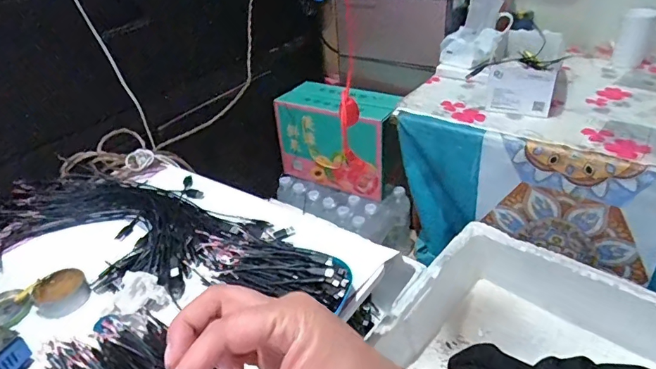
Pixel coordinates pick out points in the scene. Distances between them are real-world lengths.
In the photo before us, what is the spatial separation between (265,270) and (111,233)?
12.58 inches

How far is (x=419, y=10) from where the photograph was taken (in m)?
1.044

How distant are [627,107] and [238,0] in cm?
84.5

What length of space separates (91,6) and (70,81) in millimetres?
168

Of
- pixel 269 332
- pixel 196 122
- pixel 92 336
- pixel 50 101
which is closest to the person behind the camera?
pixel 269 332

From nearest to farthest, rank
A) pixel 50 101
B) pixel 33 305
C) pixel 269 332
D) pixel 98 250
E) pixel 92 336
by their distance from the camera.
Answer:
pixel 269 332 → pixel 92 336 → pixel 33 305 → pixel 98 250 → pixel 50 101

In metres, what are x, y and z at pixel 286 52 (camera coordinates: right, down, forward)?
(-0.114, -0.358, 1.232)

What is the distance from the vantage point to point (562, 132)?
830mm

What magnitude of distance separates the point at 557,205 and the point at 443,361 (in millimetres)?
369

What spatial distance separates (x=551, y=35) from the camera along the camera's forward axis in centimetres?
98.4

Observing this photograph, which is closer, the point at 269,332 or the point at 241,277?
the point at 269,332

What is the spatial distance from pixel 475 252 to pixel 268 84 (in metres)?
0.711

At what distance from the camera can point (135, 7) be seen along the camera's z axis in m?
0.904

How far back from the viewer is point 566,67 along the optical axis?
3.591ft

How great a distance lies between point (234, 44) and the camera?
103.4 cm

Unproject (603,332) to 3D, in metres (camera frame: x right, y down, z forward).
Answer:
(0.495, 0.266, 0.814)

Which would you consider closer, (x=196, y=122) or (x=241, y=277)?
(x=241, y=277)

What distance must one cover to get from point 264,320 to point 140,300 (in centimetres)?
39.1

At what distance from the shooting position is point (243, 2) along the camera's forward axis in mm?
1031

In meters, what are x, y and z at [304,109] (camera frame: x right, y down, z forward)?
(-0.061, -0.194, 1.177)

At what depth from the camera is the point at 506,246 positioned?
34.71 inches

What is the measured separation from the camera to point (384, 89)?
1.226 m

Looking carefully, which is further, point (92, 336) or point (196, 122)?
point (196, 122)
